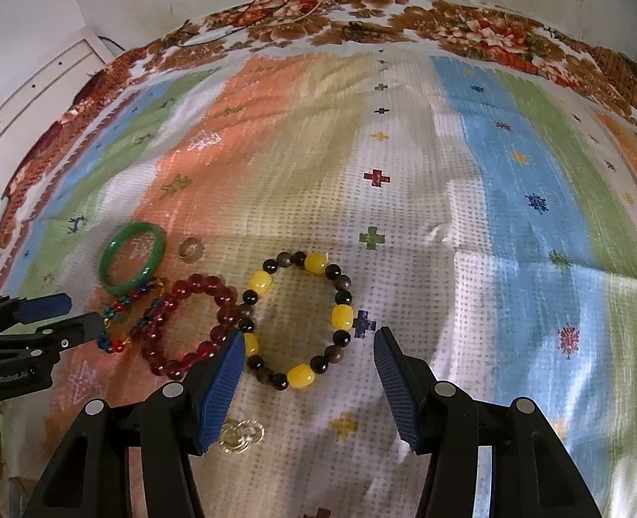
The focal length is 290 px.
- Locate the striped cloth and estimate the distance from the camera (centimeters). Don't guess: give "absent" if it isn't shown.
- (500, 186), 19.2 centimeters
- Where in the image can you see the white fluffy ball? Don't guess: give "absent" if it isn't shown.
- absent
